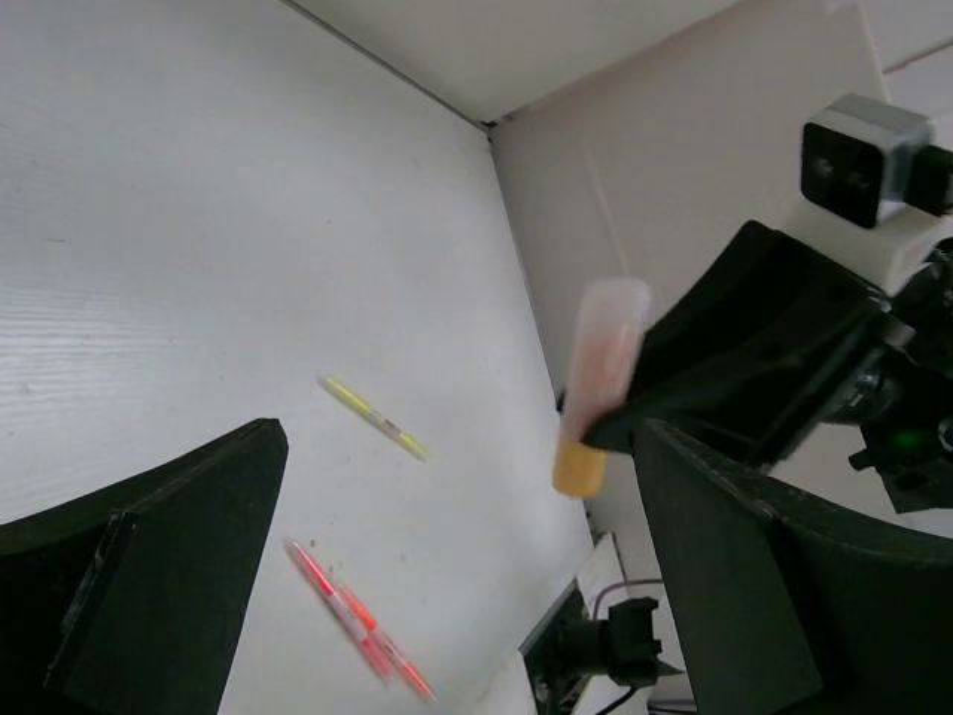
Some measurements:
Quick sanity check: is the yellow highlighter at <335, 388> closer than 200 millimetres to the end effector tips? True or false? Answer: False
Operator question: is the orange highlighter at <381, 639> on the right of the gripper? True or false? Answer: False
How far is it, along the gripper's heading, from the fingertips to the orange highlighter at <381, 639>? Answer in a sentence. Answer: In the gripper's forward direction, the gap from the tips to the orange highlighter at <381, 639> measures 40 millimetres.
